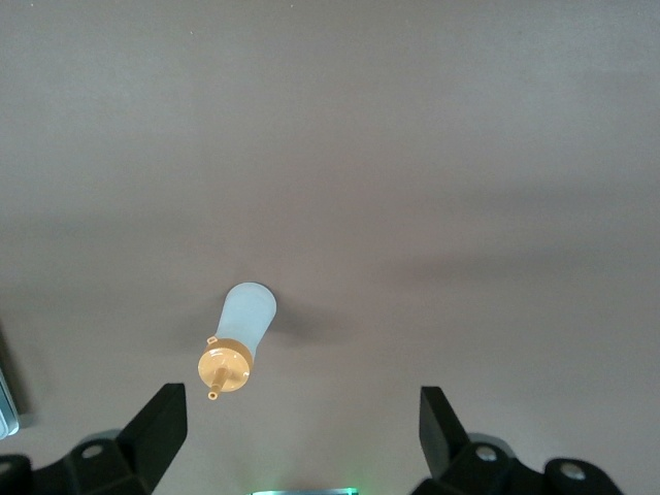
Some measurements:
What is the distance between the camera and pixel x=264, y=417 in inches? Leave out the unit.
24

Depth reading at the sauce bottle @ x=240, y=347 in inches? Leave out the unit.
16

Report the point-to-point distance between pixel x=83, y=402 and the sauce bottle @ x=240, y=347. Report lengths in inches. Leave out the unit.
15

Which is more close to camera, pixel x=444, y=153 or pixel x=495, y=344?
pixel x=444, y=153

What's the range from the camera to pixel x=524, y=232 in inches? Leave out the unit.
21

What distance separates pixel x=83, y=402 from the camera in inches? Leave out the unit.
24

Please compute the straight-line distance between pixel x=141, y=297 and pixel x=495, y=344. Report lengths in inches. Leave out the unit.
20

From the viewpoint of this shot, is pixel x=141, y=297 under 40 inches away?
yes

